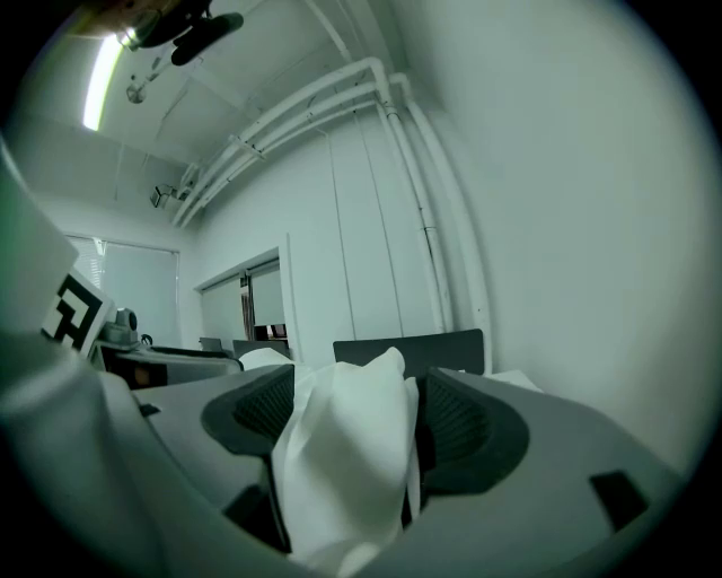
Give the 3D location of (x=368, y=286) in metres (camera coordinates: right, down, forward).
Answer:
(0.040, 0.004, 1.039)

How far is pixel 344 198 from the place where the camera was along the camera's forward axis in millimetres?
1116

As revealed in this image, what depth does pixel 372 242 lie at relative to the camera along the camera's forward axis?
1034 mm

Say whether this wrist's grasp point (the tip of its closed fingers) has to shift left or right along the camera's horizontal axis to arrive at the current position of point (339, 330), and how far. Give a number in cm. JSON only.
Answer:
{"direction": "left", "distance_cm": 14.4}

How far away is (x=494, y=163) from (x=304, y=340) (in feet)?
5.762

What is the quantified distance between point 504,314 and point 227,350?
2.755 metres

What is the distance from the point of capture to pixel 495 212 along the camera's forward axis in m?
0.770

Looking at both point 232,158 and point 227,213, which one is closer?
point 232,158

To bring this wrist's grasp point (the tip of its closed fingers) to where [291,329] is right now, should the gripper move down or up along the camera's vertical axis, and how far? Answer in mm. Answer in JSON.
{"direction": "down", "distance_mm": 274}

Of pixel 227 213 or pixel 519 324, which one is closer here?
pixel 519 324

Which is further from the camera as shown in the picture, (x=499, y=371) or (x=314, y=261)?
(x=314, y=261)

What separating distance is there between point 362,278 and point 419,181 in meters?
0.675

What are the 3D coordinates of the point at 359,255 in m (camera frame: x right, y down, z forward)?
(-0.016, -0.188, 1.064)

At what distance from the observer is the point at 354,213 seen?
42.70 inches

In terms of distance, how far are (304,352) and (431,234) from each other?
1.167 m

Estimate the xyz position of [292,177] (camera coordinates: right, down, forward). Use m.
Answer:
(-0.612, -0.955, 1.307)

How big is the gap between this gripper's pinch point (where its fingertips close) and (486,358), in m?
0.890

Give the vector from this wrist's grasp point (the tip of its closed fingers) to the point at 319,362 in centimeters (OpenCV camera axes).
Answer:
(-29.4, 50.1, 103.7)

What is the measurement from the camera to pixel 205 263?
6.070ft

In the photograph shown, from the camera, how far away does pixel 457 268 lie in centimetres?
85.6

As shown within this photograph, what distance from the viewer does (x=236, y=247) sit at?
5.125 ft

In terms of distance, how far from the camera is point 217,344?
154.1 cm

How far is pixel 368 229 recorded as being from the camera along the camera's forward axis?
1.046 meters

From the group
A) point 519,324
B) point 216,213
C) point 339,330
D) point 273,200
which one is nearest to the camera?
point 519,324

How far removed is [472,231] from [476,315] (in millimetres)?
422

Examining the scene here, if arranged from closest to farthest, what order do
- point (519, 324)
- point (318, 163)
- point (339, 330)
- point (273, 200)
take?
point (519, 324), point (339, 330), point (318, 163), point (273, 200)

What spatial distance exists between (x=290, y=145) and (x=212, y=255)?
1.640 meters
